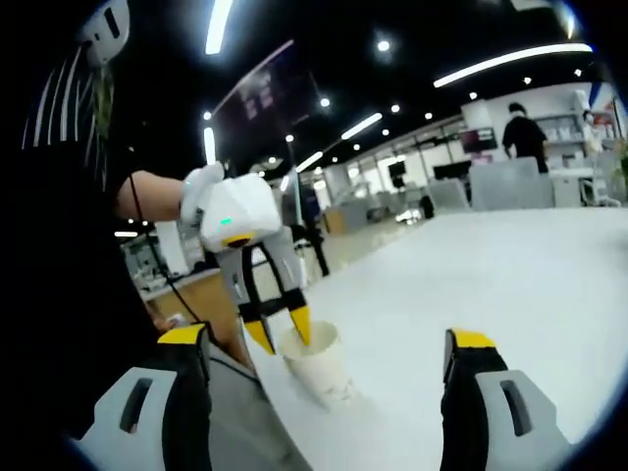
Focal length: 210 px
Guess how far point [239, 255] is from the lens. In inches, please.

approximately 8.4 inches

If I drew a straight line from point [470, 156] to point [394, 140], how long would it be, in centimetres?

approximately 333.8 centimetres

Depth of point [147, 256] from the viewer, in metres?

approximately 4.368 metres

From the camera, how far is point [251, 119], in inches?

approximately 27.0 inches

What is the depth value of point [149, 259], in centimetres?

approximately 439.1 centimetres

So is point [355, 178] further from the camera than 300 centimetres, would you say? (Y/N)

Y

